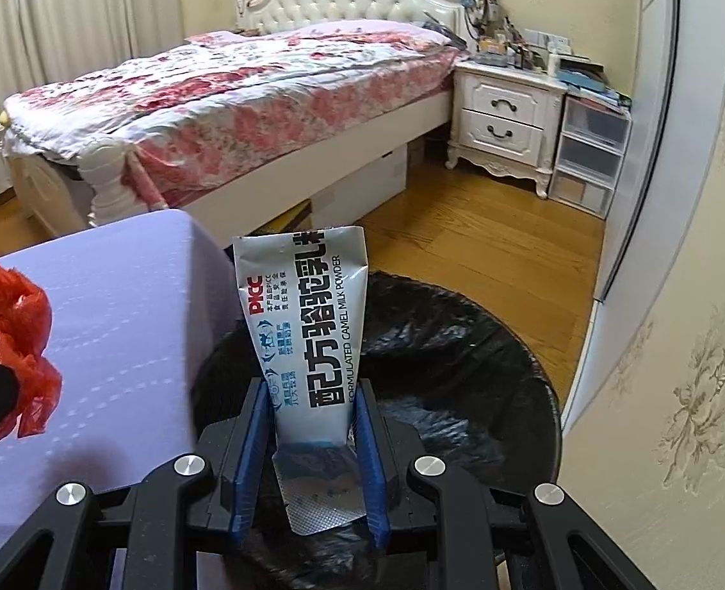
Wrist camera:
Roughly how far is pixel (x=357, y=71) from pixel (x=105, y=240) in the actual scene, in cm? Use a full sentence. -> The real-world distance between pixel (x=357, y=71) and pixel (x=105, y=240) is approximately 110.8 cm.
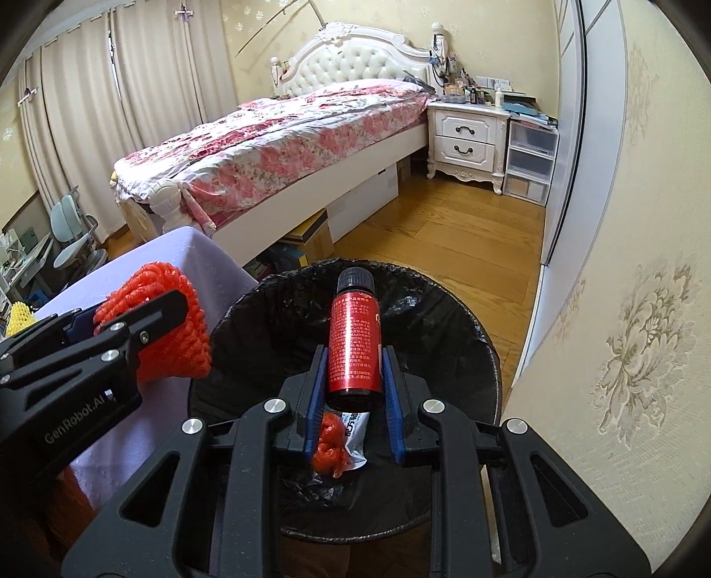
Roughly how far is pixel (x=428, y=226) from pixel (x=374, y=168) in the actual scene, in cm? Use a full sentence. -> The real-world distance between pixel (x=428, y=226) and pixel (x=374, y=168) is approximately 40.7 cm.
